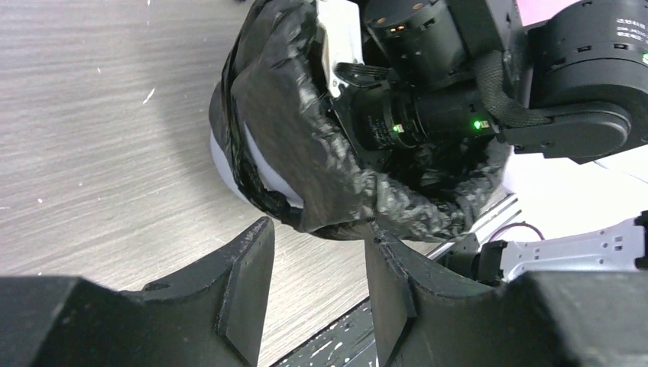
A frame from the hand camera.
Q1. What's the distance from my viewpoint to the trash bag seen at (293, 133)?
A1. 20.1 cm.

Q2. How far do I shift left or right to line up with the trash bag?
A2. 1.6 cm left.

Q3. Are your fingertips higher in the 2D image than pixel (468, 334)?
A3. Yes.

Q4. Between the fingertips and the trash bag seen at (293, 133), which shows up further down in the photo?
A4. The fingertips.

